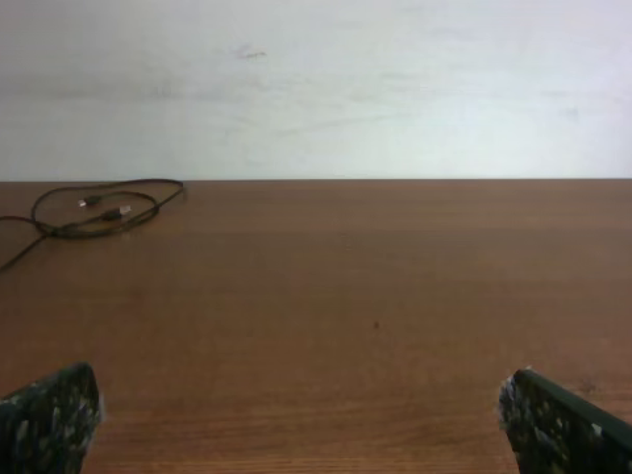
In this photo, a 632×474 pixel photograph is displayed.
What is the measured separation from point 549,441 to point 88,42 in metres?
0.625

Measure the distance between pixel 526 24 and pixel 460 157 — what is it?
0.184 m

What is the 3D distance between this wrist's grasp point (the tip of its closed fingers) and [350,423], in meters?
0.208

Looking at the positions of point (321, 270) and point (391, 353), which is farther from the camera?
point (321, 270)

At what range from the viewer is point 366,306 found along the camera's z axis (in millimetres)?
386

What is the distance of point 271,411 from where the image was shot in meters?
0.288

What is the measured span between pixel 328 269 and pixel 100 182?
38.7 cm

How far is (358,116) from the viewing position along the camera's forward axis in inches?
23.26

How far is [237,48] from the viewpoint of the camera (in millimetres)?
541

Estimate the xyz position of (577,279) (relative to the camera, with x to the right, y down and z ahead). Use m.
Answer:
(0.261, 0.043, 0.428)

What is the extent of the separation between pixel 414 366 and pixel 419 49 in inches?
16.28

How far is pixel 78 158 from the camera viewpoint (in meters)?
0.600

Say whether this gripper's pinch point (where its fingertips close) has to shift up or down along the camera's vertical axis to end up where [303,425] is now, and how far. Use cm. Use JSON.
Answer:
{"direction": "down", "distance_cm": 9.0}

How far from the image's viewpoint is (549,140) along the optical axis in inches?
24.40

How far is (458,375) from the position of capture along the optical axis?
318mm

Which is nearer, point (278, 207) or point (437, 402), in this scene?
point (437, 402)

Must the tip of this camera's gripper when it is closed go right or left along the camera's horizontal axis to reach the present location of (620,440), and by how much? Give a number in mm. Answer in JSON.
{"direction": "right", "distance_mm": 49}

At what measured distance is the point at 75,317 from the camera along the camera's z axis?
14.27 inches

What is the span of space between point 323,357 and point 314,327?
0.035 meters

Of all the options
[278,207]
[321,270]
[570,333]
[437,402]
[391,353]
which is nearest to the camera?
[437,402]

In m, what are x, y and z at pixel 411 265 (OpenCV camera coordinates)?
(0.098, 0.029, 0.443)

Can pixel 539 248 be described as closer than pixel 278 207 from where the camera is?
Yes

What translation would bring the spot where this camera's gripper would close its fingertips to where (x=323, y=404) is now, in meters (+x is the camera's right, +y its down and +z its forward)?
(0.007, 0.082, 0.199)

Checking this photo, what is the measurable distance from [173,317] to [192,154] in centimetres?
30.8

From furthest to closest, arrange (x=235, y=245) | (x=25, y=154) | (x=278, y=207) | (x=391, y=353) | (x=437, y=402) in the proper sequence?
(x=25, y=154) > (x=278, y=207) > (x=235, y=245) > (x=391, y=353) > (x=437, y=402)

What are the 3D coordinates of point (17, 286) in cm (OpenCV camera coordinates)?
(-28.4, 4.7, 39.9)

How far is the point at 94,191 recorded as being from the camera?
58.4 cm
